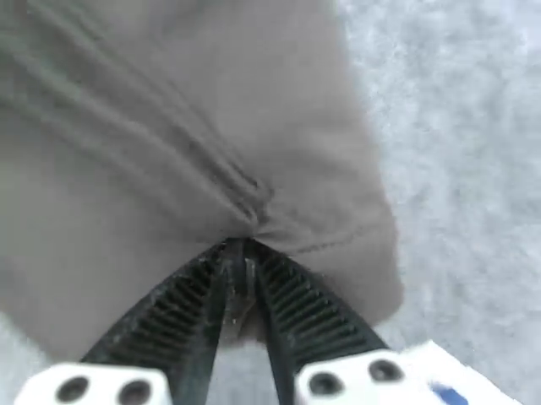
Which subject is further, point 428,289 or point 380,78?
point 428,289

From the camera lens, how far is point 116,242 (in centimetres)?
12.9

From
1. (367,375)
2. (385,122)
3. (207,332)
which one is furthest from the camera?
(385,122)

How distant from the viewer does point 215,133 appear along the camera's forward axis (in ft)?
0.38

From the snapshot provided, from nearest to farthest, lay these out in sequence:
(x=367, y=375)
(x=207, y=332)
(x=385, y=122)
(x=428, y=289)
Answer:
1. (x=367, y=375)
2. (x=207, y=332)
3. (x=385, y=122)
4. (x=428, y=289)

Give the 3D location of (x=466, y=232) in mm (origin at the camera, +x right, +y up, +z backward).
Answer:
(73, -13, -140)

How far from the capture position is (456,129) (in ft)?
0.41

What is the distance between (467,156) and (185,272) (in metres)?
0.10

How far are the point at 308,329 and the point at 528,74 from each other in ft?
0.34

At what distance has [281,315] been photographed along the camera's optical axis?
0.10 metres

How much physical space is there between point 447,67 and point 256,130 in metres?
0.06

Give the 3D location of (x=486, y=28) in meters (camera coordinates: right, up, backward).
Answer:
(0.064, 0.049, -0.111)

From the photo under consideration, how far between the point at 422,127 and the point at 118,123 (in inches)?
3.69

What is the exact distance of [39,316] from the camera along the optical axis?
0.461ft

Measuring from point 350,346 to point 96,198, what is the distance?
0.09 metres

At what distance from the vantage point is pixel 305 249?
127mm

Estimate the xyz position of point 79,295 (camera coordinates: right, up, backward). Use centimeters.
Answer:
(-6.6, -3.5, -13.7)

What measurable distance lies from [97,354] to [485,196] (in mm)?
128

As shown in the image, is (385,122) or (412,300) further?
(412,300)

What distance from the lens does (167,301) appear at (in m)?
0.10

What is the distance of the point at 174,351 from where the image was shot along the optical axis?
0.273 ft

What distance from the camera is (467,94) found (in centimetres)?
11.9

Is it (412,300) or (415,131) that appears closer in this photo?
(415,131)
